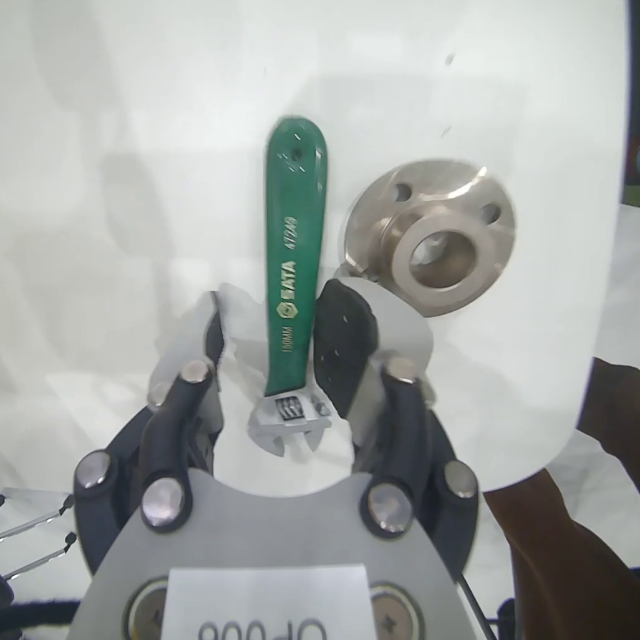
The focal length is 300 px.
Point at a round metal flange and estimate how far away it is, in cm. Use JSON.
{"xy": [431, 231], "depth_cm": 9.2}
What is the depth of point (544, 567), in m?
0.398
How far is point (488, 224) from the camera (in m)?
0.096
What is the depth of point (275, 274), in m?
0.115
